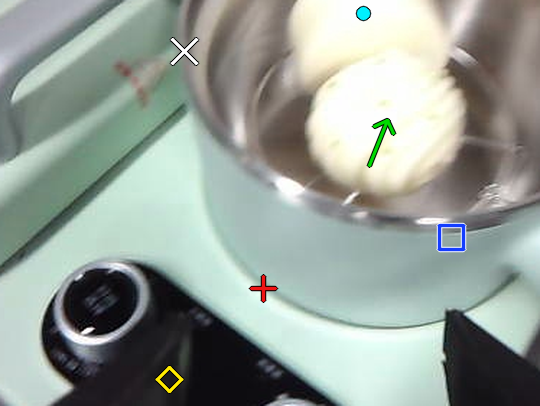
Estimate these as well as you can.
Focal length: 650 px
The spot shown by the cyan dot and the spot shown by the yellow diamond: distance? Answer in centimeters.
17.6

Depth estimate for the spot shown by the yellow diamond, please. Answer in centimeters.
10.9

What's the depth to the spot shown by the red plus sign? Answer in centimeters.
26.2

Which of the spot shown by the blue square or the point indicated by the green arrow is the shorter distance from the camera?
spot shown by the blue square

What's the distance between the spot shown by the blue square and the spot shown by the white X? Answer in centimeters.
10.4

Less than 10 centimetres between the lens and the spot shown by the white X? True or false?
false

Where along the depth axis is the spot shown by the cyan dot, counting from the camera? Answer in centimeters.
24.3

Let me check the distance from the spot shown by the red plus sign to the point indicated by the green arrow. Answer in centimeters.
8.7

